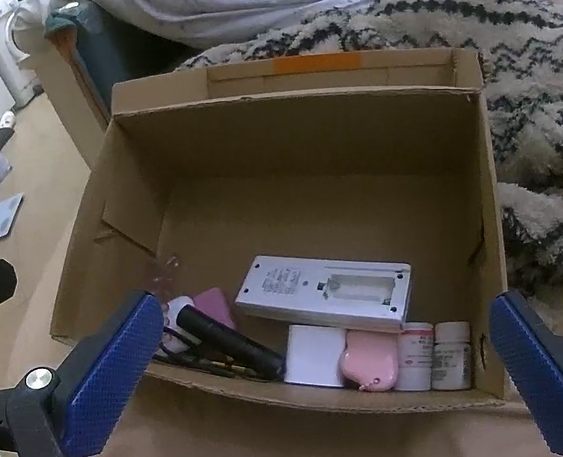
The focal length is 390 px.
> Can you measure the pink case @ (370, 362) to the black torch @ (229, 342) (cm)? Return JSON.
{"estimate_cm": 10.0}
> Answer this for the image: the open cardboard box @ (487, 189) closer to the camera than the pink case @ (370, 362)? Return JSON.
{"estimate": true}
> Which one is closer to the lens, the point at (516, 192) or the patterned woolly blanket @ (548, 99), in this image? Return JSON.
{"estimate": "point at (516, 192)"}
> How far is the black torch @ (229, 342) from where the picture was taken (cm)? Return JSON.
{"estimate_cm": 27.6}
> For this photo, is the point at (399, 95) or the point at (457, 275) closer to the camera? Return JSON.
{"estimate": "point at (399, 95)"}
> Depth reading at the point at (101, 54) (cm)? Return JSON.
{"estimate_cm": 55.0}
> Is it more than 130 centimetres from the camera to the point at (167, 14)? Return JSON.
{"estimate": false}
